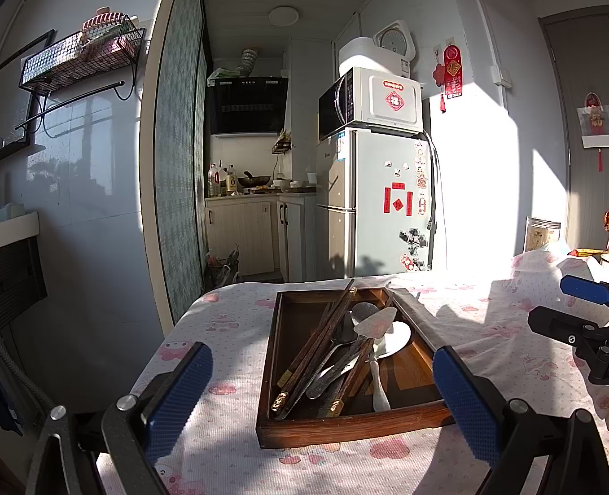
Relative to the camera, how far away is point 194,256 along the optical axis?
161.5cm

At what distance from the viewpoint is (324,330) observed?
30.5cm

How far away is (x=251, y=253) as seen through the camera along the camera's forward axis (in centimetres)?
228.2

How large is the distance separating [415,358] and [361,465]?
148 millimetres

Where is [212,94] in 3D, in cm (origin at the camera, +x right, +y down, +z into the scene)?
(-87.1, -144.4, 221.5)

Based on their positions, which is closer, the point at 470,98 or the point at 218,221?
the point at 470,98

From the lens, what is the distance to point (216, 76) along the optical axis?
2.013 m

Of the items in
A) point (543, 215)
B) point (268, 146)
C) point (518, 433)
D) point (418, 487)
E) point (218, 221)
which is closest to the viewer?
point (518, 433)

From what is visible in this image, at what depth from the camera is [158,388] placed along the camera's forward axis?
0.235ft

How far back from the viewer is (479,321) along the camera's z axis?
354 millimetres

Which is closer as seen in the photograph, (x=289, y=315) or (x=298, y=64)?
(x=289, y=315)

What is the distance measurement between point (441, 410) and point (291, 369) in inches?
5.78

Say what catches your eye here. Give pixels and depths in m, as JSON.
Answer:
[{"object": "silver spoon", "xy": [361, 314], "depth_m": 0.332}, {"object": "tray", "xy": [350, 426], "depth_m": 0.172}, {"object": "white cloth", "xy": [242, 487], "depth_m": 0.136}]

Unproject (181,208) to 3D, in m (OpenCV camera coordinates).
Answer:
(-0.637, -0.211, 1.317)

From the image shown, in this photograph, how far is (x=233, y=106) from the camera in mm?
2323

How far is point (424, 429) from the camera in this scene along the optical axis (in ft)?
0.587

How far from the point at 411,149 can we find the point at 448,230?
15.41 inches

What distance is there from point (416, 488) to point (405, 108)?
117.6cm
